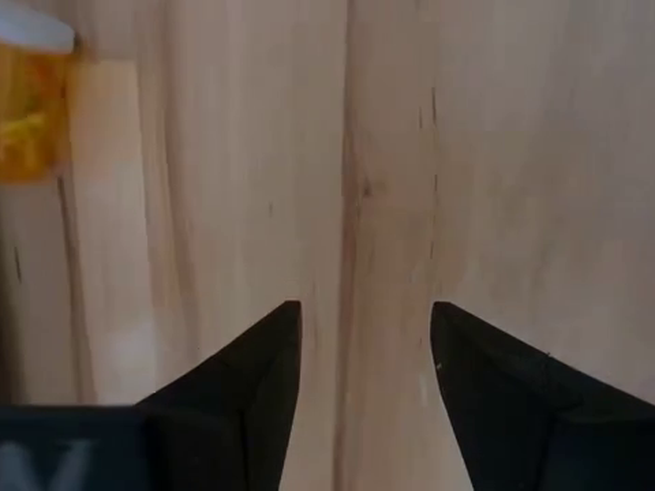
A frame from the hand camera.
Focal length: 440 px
* **estimated depth of the white cap at (x=8, y=21) (meters):** 0.177
* **the point at (x=532, y=469) vs the point at (x=449, y=405) closest:** point at (x=532, y=469)
* **the point at (x=396, y=227) distance from lens (meters):** 0.162
* **closer: the point at (x=508, y=453) or the point at (x=328, y=90):** point at (x=508, y=453)
